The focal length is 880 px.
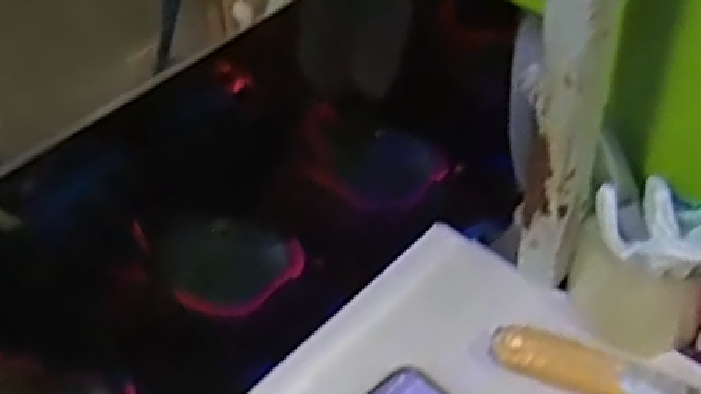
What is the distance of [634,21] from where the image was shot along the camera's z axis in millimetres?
526

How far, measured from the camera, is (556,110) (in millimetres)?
478

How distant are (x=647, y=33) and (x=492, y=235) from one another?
272 millimetres

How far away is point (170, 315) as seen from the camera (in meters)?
0.603

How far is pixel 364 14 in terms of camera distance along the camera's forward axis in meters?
0.710

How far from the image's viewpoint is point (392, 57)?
2.371 ft

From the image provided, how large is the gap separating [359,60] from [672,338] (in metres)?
0.336

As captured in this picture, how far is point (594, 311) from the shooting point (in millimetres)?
566

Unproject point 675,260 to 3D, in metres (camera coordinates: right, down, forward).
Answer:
(0.189, 0.036, 0.489)

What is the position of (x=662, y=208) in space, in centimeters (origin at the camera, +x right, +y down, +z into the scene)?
(19.4, 0.6, 52.6)

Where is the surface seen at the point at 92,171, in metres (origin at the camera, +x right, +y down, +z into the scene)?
(-0.178, -0.017, 0.662)

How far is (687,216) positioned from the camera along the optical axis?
1.744 feet

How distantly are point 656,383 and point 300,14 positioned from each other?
1.293 feet

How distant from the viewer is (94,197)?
2.177ft

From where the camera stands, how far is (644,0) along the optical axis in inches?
20.26

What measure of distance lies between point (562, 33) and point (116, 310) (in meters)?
0.335
